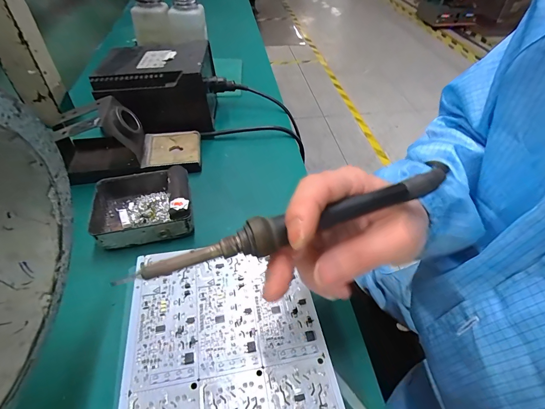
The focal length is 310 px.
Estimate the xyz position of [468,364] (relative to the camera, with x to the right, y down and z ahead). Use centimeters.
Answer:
(13.7, 11.2, 21.7)

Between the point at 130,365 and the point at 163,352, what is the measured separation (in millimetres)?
22

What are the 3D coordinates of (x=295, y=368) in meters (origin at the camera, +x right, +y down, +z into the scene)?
(0.015, 0.110, 0.208)

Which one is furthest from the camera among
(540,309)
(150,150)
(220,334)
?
(150,150)

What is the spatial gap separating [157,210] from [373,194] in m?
0.225

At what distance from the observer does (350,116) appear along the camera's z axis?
1.855 meters

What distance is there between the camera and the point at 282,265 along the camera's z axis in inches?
6.91

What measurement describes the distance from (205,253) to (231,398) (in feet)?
0.323

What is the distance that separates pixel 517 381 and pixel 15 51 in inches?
21.08

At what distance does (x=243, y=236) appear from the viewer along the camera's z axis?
0.172 m

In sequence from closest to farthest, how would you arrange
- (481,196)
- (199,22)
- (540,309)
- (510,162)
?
1. (540,309)
2. (510,162)
3. (481,196)
4. (199,22)

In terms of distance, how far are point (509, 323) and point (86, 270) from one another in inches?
12.78

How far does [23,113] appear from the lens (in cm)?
14.2

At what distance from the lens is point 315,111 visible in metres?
1.894

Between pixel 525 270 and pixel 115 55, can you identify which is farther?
pixel 115 55

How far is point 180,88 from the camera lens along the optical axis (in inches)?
15.05

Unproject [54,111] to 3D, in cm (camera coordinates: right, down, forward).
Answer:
(-27.8, -11.8, 39.6)

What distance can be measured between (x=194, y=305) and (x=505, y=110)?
283 millimetres

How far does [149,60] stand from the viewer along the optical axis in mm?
408

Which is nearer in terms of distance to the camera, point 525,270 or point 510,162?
point 525,270

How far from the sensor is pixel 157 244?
0.307 m

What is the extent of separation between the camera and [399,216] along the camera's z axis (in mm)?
193

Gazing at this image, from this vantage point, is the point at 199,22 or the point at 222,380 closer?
the point at 222,380
